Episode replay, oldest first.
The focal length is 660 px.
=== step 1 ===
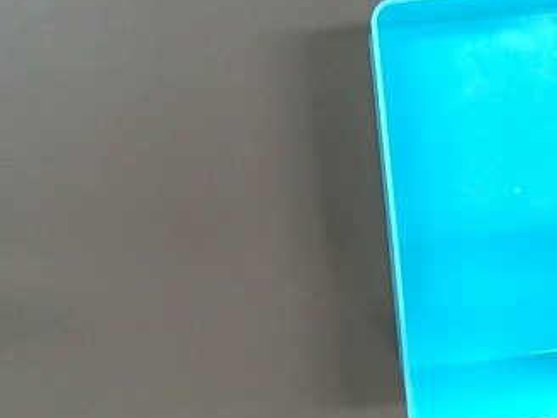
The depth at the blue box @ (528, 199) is 55 cm.
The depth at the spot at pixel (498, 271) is 56 cm.
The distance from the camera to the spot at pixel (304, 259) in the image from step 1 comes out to 57 cm.
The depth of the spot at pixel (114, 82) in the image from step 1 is 54 cm.
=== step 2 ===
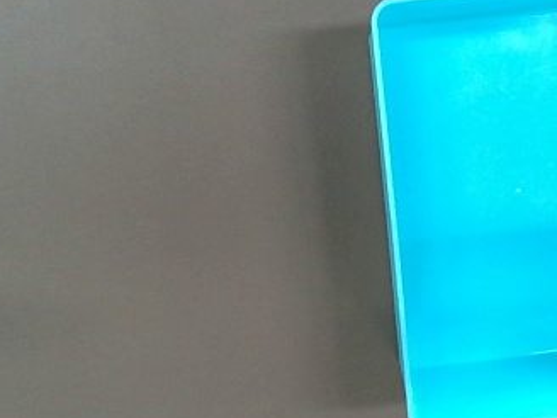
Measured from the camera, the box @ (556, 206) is 55 cm away.
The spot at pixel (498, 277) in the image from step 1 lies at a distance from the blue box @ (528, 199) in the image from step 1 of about 7 cm.
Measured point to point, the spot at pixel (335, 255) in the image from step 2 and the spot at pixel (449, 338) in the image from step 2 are 13 cm apart.
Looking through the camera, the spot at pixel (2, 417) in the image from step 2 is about 60 cm away.
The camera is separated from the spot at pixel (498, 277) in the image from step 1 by 56 cm.
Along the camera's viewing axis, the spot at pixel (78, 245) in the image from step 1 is 57 cm out.
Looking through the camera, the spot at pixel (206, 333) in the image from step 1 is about 58 cm away.
